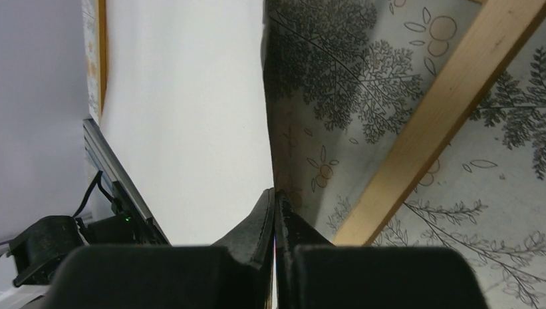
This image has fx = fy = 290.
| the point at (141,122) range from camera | 39 cm |
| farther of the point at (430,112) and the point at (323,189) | The point at (323,189) |
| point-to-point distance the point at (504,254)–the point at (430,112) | 7 cm |
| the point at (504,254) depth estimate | 12 cm |
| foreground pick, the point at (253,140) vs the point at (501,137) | The point at (501,137) |
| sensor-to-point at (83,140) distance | 66 cm |
